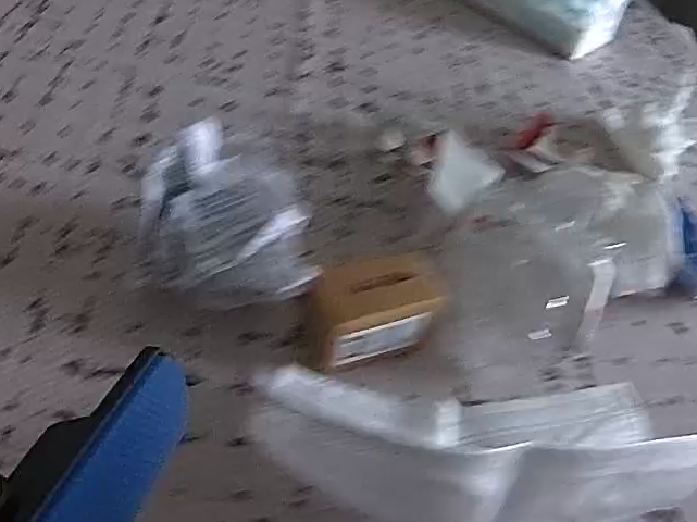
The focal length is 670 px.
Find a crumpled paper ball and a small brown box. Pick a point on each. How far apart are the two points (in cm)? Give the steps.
Crumpled paper ball: pixel (218, 220), depth ≈ 21.9 cm
Small brown box: pixel (375, 312), depth ≈ 22.8 cm
Gap in the image plane ≈ 6.2 cm
Depth gap = 22.8 - 21.9 = 0.9 cm
Straight-line distance = sqrt(gap in the image plane^2 + depth gap^2) = sqrt(6.2^2 + 0.9^2) = 6.3 cm
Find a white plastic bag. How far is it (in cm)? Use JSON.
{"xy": [490, 464], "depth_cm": 16.2}
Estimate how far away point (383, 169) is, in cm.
34.7
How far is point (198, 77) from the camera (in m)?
0.363
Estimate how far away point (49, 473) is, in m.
0.069
